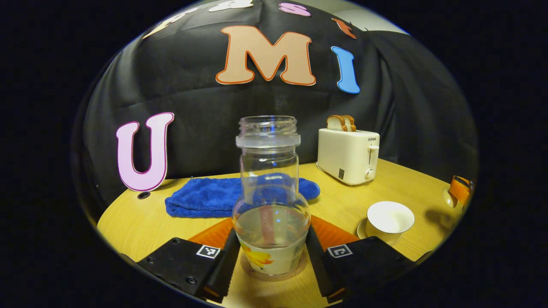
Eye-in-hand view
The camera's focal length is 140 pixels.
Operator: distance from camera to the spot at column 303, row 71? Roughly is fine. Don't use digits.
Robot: eighteen inches
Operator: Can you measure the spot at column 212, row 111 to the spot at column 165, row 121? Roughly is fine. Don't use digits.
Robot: eight inches
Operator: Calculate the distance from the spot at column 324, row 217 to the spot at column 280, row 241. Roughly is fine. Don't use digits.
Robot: eight inches
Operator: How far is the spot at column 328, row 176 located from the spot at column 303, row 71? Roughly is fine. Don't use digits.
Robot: nineteen inches
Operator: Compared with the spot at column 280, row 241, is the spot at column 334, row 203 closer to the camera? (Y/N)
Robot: N
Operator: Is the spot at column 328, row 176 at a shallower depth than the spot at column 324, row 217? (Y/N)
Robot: N
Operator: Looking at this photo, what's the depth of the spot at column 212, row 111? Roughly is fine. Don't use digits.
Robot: seventeen inches
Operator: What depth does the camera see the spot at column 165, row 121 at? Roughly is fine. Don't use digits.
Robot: fifteen inches
